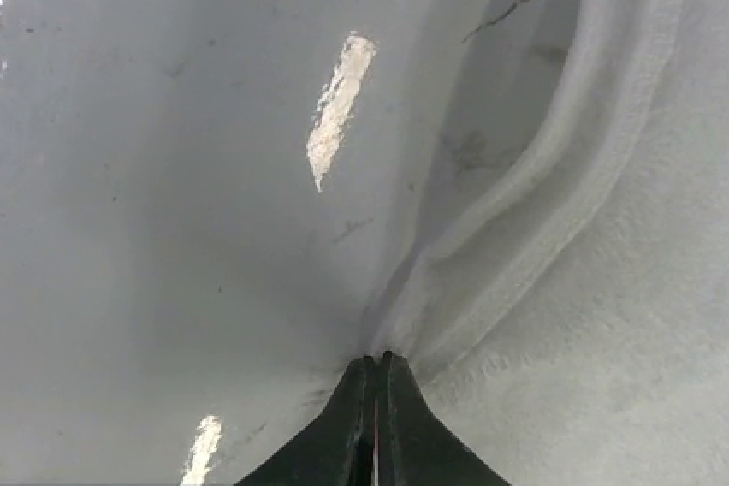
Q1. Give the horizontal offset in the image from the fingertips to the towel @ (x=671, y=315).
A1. For the fingers to line up with the towel @ (x=671, y=315), the hand should shift 7.2 cm right.

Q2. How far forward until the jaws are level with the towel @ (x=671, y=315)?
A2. Along the gripper's pointing direction, the towel @ (x=671, y=315) lies ahead of the fingertips by 1.8 cm.

